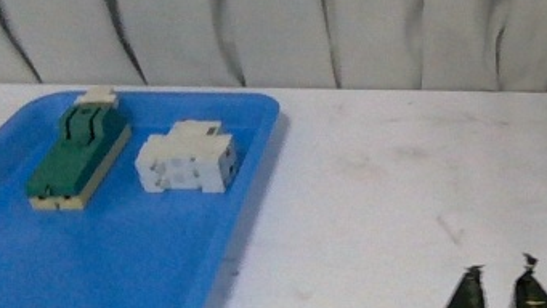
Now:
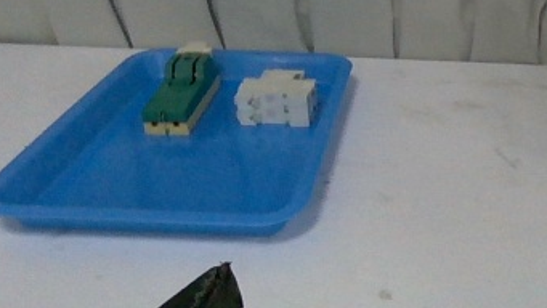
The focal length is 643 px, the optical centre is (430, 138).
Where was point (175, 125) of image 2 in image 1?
[66, 199]
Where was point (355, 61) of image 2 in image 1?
[287, 98]
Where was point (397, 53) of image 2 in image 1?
[338, 83]
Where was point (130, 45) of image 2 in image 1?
[39, 80]
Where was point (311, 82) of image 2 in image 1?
[227, 139]
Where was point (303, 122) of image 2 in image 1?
[217, 187]
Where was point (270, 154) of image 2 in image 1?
[174, 233]
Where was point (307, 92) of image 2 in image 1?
[219, 153]
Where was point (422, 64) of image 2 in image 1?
[366, 97]
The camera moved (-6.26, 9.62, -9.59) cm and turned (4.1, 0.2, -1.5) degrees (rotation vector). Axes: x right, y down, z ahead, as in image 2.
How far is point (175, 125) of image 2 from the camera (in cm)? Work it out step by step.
In image 1: (66, 199)
Lens distortion: small
Corrected for the turn = (66, 199) rotated by (-4.1, -0.2, 1.5) degrees = (58, 236)
Disparity in x = 58 - 175 = -117 px
Pixels from centre = 58 - 430 = -372 px
Depth = (focal length × move right - pixels from centre × move ahead) / disparity = (643 × (-6.26) - (-372) × (-9.59)) / (-117) = (-4025.18 - 3567.48) / (-117) = -7592.66 / (-117) = 64.9 cm
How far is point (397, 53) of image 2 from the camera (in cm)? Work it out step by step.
In image 1: (338, 83)
Lens distortion: small
Corrected for the turn = (338, 83) rotated by (-4.1, -0.2, 1.5) degrees = (337, 127)
Disparity in y = 127 - 53 = 74 px
Pixels from centre = 127 - 138 = -11 px
Depth = (focal length × move down - pixels from centre × move ahead) / disparity = (643 × 9.62 - (-11) × (-9.59)) / 74 = (6185.66 - 105.49) / 74 = 6080.17 / 74 = 82.2 cm
